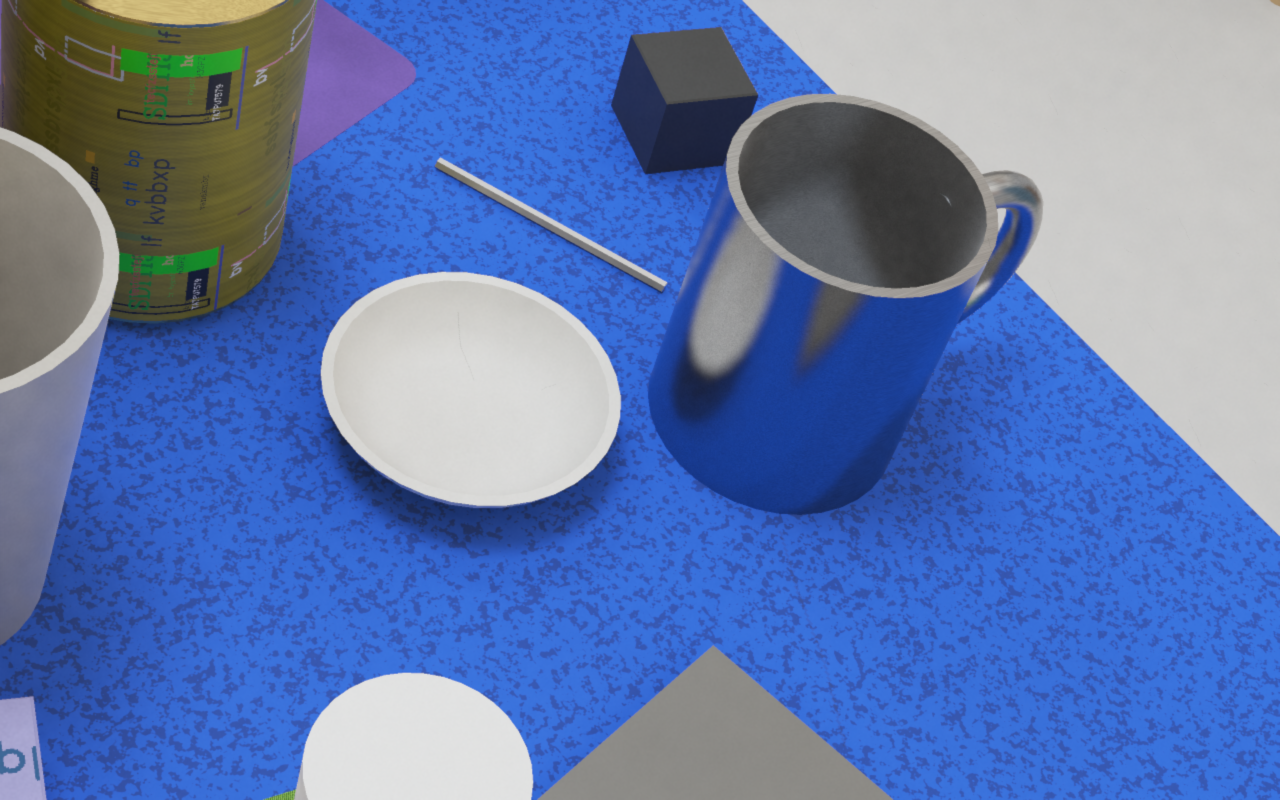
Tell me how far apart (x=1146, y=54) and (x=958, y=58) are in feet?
0.598

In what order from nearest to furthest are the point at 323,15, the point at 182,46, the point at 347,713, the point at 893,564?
1. the point at 347,713
2. the point at 182,46
3. the point at 893,564
4. the point at 323,15

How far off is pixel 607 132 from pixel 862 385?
154mm

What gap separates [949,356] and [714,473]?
9.4 cm

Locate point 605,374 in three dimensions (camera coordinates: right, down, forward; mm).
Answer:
(-9, -7, 595)

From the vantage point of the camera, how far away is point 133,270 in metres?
0.574

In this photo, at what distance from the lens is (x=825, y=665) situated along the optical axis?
0.573m

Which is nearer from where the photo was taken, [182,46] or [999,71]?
[182,46]

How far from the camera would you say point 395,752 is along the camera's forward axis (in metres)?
0.298

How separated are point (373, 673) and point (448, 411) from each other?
0.081m

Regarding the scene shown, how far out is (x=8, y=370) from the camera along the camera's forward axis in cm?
51.8

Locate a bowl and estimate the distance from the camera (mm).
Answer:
[470, 389], 599 mm

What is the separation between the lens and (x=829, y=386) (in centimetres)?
56.2

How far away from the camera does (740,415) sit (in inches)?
22.75

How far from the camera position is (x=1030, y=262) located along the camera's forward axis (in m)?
1.786

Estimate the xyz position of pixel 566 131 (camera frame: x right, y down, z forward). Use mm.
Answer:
(-22, -79, 676)

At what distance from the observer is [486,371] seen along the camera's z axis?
0.605 meters

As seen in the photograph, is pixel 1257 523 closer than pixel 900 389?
No
